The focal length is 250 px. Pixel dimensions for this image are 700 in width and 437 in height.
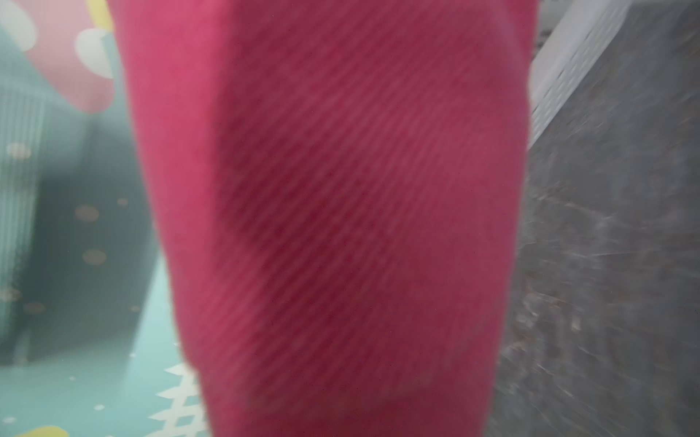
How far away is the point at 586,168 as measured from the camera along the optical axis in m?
0.181

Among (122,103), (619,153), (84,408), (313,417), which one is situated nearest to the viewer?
(313,417)

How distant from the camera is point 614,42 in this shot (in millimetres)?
185

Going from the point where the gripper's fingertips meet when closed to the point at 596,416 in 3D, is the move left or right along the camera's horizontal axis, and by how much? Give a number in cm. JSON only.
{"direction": "right", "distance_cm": 15.2}

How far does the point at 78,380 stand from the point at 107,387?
4.0 cm

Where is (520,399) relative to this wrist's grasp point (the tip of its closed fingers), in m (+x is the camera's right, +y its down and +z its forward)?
(0.127, 0.075, 0.082)

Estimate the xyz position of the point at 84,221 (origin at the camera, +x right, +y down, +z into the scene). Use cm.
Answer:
(-31.3, 0.9, 29.2)

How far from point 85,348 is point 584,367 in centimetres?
57.4

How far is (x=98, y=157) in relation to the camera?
27.3 cm

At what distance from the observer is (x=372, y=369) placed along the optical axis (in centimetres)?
5.4

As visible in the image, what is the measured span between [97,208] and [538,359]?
462mm

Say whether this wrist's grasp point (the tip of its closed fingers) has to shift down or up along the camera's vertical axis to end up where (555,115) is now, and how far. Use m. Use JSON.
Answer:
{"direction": "up", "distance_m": 0.127}

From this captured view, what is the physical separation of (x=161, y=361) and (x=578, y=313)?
561 mm

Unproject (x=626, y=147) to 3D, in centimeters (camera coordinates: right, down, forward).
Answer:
(19.2, -4.2, 16.7)

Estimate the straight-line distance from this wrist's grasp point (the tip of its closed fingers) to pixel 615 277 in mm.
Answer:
183

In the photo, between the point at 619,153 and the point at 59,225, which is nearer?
the point at 619,153

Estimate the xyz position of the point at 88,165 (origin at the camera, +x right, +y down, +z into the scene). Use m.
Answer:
(-0.287, -0.050, 0.273)

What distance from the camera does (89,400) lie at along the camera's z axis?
15.38 inches

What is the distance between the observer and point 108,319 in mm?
351

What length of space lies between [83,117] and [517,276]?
0.440 m

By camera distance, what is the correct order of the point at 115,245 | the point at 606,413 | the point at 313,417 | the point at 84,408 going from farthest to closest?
the point at 84,408, the point at 115,245, the point at 606,413, the point at 313,417

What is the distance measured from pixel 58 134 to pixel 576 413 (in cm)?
49.4

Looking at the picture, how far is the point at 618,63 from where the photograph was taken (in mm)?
181

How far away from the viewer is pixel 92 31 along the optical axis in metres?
0.233

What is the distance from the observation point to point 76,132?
0.845 ft

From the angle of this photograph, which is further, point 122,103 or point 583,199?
point 122,103

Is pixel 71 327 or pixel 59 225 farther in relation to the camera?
pixel 71 327
